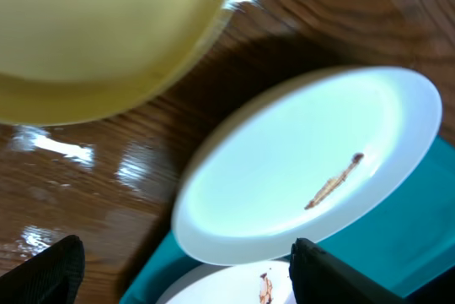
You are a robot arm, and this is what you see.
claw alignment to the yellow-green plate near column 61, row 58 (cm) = 6.7 to the left, 5.3 up
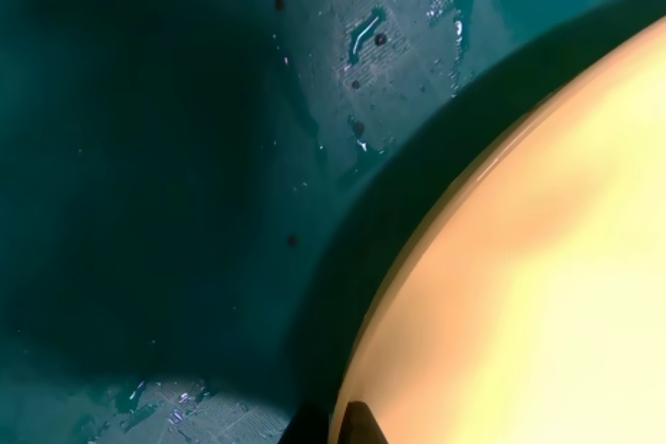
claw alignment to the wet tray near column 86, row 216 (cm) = 4.1 to the left, 4.4 up
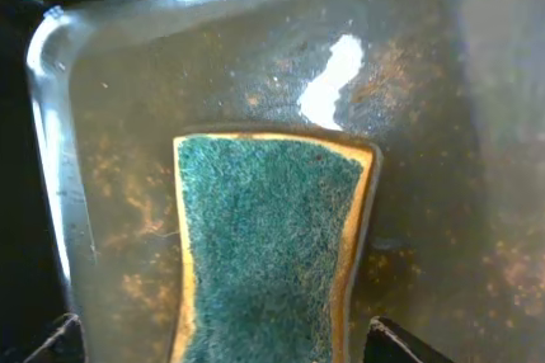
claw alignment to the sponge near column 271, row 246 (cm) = 1.3 to the right, 1.2 up
